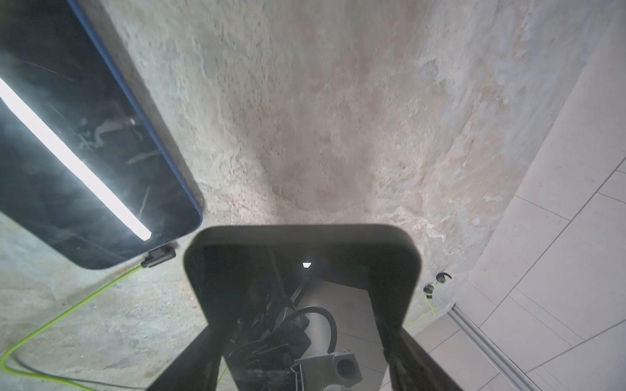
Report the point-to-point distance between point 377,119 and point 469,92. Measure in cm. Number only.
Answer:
9.7
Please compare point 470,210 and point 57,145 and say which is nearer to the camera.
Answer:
point 57,145
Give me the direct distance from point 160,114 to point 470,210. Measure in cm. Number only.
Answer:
39.0
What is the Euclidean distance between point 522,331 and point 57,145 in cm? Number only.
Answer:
79.0
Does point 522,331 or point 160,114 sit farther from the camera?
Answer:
point 522,331
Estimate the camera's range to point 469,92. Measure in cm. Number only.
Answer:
18.6
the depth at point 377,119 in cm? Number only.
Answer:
16.0
